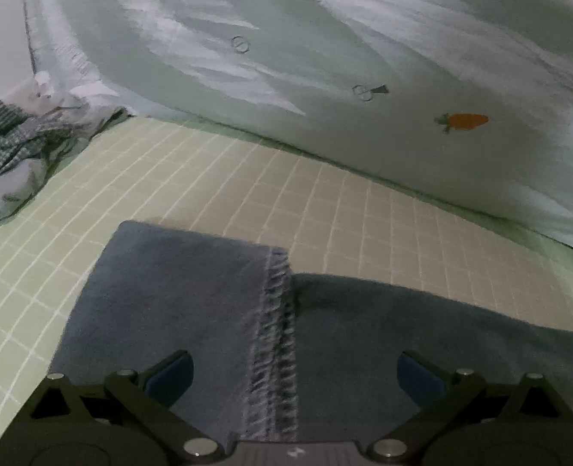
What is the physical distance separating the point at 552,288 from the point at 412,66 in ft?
1.258

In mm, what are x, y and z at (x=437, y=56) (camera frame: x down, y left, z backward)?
(-213, -170, -298)

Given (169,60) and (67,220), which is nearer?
(67,220)

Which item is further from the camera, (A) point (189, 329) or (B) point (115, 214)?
(B) point (115, 214)

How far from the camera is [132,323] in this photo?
0.225 meters

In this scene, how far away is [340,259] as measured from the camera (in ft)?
1.097

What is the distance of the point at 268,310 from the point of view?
0.773 ft

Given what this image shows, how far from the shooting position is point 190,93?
486 millimetres

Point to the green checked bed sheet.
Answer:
(16,275)

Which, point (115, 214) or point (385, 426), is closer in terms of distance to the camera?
point (385, 426)

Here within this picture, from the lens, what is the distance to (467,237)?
1.326 feet

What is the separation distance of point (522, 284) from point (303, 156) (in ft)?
1.265

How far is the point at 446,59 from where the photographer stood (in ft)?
0.964

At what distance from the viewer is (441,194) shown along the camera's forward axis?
447 millimetres

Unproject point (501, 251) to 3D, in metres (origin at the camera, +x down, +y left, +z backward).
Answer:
(0.018, -0.322, -0.397)

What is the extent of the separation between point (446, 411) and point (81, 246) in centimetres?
35.5

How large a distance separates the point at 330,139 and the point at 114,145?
14.04 inches

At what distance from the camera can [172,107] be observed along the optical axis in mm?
526
